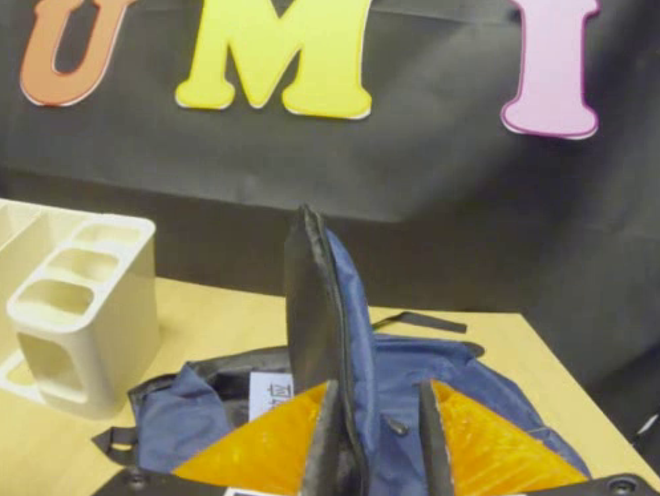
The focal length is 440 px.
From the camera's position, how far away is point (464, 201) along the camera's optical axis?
67.1 centimetres

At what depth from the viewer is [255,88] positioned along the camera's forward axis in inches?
26.71

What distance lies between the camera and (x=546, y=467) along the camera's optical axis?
8.1 cm

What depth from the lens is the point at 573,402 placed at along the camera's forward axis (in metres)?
0.479

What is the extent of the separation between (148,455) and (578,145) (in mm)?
747

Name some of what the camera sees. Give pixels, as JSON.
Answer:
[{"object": "schoolbag", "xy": [405, 428]}]

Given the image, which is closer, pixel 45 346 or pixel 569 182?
pixel 45 346

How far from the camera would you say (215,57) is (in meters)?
0.676

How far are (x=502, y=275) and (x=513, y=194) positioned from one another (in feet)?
0.540

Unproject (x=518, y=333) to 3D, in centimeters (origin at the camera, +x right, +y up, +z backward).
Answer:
(31.9, -16.8, -68.4)

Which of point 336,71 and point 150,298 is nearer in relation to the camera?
point 150,298

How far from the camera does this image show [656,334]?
0.639m

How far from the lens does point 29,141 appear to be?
720 millimetres

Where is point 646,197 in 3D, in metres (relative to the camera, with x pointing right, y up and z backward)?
(0.541, 0.095, -0.605)

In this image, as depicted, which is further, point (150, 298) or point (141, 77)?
point (141, 77)

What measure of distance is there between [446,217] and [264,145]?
0.327m

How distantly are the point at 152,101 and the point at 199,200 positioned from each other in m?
0.228

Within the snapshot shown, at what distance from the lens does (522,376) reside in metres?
0.550
